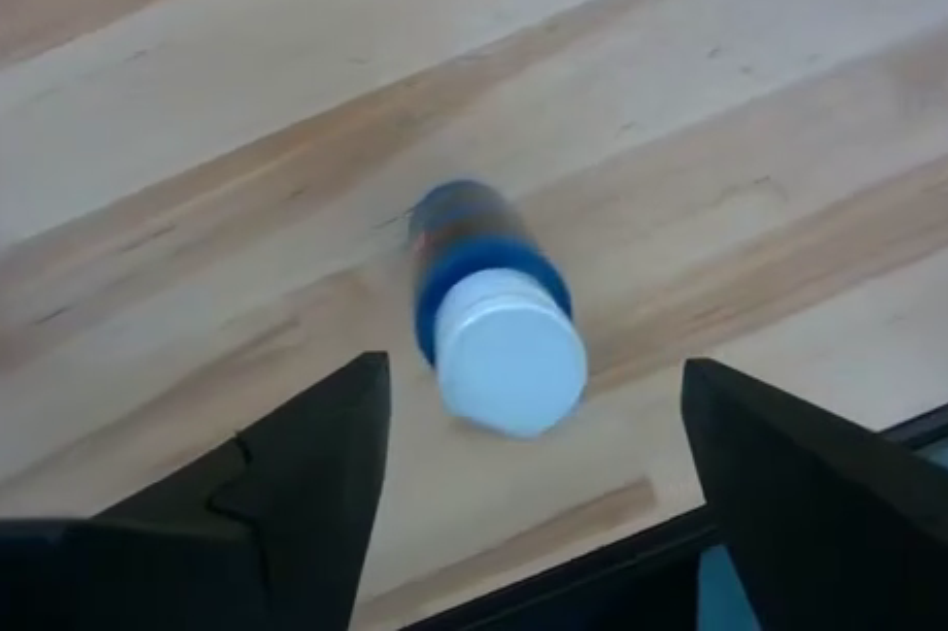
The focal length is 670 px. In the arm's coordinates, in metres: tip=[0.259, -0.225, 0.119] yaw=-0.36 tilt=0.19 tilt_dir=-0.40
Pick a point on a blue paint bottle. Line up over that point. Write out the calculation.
Blue paint bottle: pixel (477, 281)
Spot straight below the gripper: (526, 356)
Offset right in the picture ≈ -0.005 m
Offset up in the picture ≈ 0.008 m
Picture right, in the arm's axes = (cos(yaw), sin(yaw)) = (cos(-0.36), sin(-0.36)) = (0.936, -0.352)
Picture up, in the arm's axes = (-sin(yaw), cos(yaw)) = (0.352, 0.936)
Move = offset right × picture right + offset up × picture up = -0.005 × (0.936, -0.352) + 0.008 × (0.352, 0.936) = (-0.002, 0.009) m
New position = tip + move = (0.259, -0.225) + (-0.002, 0.009) = (0.257, -0.216) m
Distance to move = √((-0.002)² + 0.009²) = 0.009 m
Lined up already (within 0.02 m)? 0.009 < 0.02, so yes
